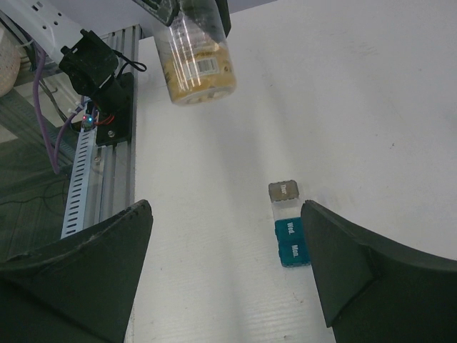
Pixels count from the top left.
Prompt: Checking alignment with the teal container @ (x=291, y=242): does the arm go left or right? Answer in a sentence.
Response: Relative to my fingers, the teal container @ (x=291, y=242) is on my right.

Prompt: Which way should I jog the tool to line it up with the grey container @ (x=283, y=191), left or right? Answer in a sentence.
Response: In this image, the grey container @ (x=283, y=191) sits on the gripper's right.

Prompt: Would you need to slide right to line up with the vial @ (x=194, y=61)? Return a boolean.
Response: False

